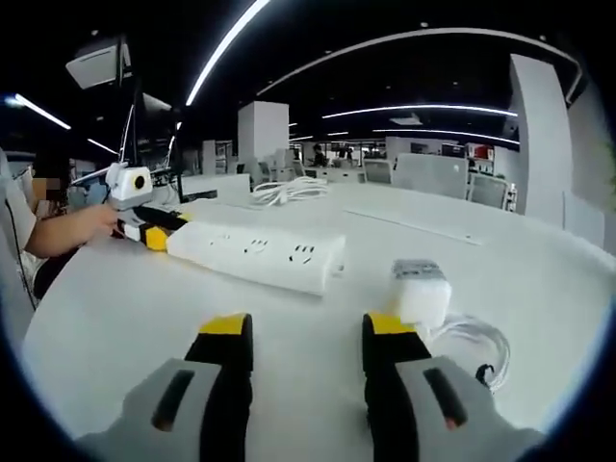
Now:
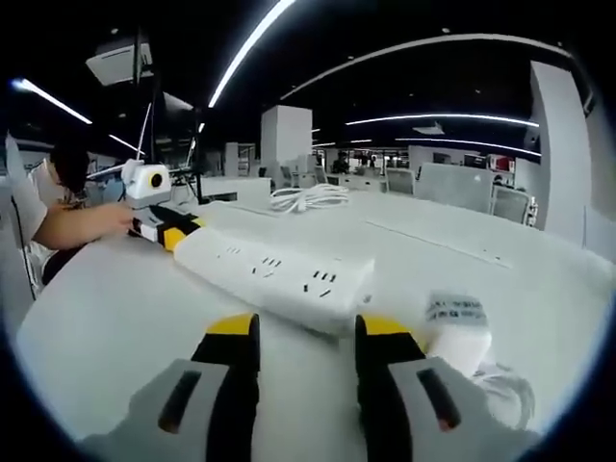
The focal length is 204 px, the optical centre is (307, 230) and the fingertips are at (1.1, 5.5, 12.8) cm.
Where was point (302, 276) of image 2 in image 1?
[287, 250]
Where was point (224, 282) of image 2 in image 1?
[218, 263]
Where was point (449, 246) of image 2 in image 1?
[423, 229]
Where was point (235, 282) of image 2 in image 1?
[228, 262]
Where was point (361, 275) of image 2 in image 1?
[335, 246]
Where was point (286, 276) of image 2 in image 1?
[273, 252]
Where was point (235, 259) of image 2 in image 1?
[227, 244]
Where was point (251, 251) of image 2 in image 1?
[241, 236]
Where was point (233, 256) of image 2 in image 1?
[225, 241]
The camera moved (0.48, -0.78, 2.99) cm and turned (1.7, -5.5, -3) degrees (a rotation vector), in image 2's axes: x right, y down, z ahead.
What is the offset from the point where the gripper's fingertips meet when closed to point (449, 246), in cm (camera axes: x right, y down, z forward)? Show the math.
Match in image 1: (423, 229)
Lens distortion: too large to triangulate
Depth ≈ 25.9 cm
Right of the camera ≈ 21.8 cm
Down from the camera ≈ 2.6 cm
Offset = (right, down, depth) - fingertips = (21.8, 2.6, 25.9) - (1.1, 5.5, 12.8) = (20.7, -2.9, 13.1) cm
Between the fingers? no
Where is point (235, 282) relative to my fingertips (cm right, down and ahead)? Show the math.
Match in image 1: (228, 262)
Lens distortion: small
With the camera's turn undone = (228, 262) rotated by (-1.7, 5.5, 3) degrees = (248, 264)
Parallax in y = 264 - 282 = -18 px
Pixels from centre = 264 - 230 = 34 px
Depth = (focal length * move down - pixels from centre * move ahead) / parallax = (204 * (-0.78) - 34 * 2.99) / (-18) = (-159.12 - 101.66) / (-18) = -260.78 / (-18) = 14.5 cm
Right of the camera ≈ -5.5 cm
Down from the camera ≈ 4.0 cm
Offset = (right, down, depth) - fingertips = (-5.5, 4.0, 14.5) - (1.1, 5.5, 12.8) = (-6.6, -1.5, 1.7) cm
Between the fingers? no
